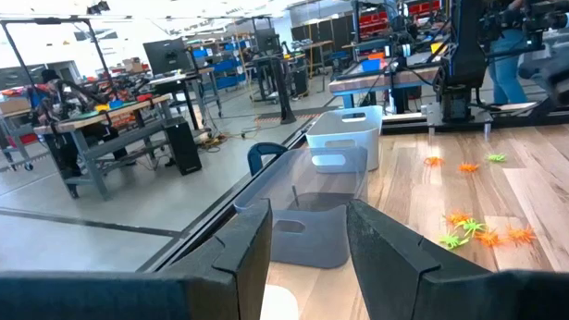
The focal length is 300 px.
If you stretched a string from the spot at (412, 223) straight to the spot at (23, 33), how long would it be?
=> roughly 449 centimetres
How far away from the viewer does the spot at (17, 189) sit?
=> roughly 390 centimetres
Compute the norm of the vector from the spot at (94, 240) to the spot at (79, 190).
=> roughly 157 centimetres
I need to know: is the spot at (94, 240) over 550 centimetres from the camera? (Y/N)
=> N
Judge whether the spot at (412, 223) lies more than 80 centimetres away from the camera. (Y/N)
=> N
